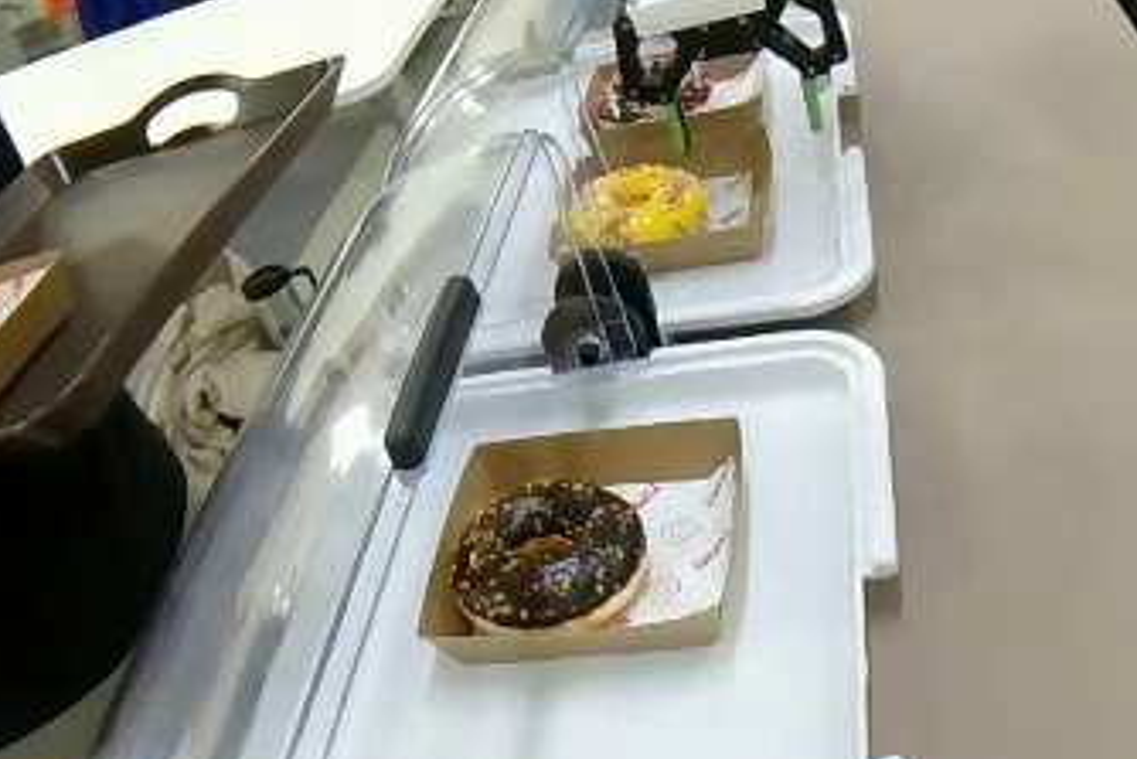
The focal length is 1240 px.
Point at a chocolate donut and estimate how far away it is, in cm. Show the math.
Location: (556, 559)
Edge pixels: (454, 556), (645, 556)
Span in the image = 645 − 454 = 191 px
Physical span ≈ 9.2 cm
Distance = focal length × physical span / span in the image = 1240 × 9.2 / 191 = 59.7 cm
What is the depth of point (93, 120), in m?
1.38
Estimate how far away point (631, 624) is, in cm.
53.0
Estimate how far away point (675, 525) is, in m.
0.59
